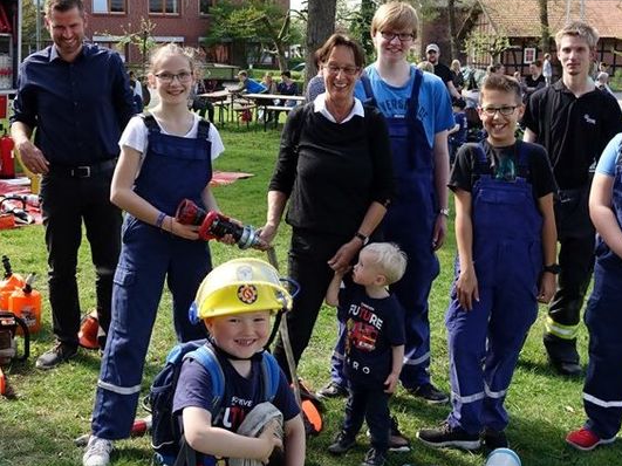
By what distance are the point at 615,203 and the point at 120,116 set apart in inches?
107

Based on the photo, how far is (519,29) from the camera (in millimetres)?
59271

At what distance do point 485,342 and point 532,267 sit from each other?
0.43 meters

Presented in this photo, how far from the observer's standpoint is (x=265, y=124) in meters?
24.3

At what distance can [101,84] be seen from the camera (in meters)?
5.21

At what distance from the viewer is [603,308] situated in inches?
176

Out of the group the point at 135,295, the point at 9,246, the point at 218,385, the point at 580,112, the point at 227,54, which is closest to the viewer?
the point at 218,385

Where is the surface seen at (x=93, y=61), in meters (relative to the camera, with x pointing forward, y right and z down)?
(5.22, -1.20, -0.95)

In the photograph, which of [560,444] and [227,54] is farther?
[227,54]

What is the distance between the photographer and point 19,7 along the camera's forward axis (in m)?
16.2

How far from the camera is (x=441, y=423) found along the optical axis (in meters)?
4.92

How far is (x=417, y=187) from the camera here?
4.82 metres

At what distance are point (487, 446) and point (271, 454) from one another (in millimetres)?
2096

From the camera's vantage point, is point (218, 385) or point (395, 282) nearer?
point (218, 385)

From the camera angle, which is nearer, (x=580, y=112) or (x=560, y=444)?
(x=560, y=444)

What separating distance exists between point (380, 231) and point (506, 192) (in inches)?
25.7

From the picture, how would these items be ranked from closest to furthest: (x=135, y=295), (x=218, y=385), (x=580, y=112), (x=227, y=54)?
(x=218, y=385), (x=135, y=295), (x=580, y=112), (x=227, y=54)

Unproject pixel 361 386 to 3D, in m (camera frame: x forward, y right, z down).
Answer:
(4.27, 0.23, 0.69)

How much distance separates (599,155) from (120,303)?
9.76 feet

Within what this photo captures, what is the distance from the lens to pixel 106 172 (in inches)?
207

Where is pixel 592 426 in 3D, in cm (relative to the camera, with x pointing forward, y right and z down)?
(465, 136, 94)

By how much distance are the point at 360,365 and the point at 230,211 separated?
23.2 feet

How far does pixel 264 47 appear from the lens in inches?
2283
